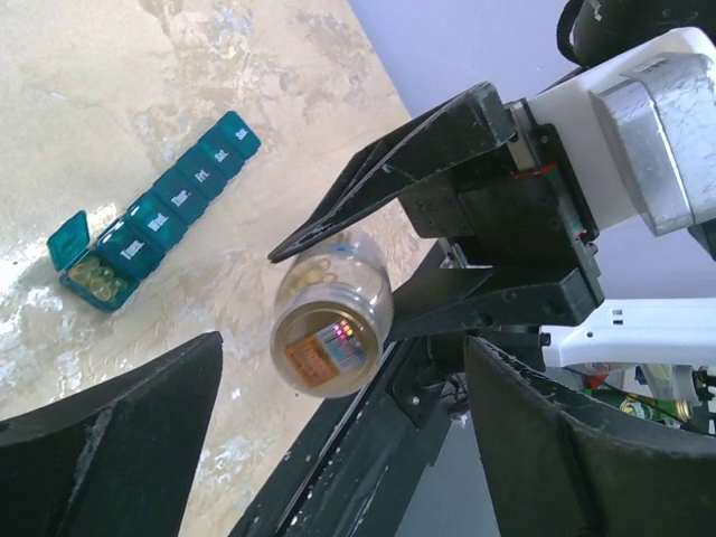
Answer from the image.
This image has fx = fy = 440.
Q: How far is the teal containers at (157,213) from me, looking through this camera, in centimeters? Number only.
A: 31.5
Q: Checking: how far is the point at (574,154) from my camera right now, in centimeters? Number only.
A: 15.8
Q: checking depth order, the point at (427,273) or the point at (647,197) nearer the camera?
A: point at (647,197)
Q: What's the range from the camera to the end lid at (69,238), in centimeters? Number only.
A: 25.3
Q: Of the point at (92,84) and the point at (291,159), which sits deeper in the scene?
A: point at (291,159)
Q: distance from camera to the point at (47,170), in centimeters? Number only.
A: 29.1
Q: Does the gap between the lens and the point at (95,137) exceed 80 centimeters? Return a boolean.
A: false
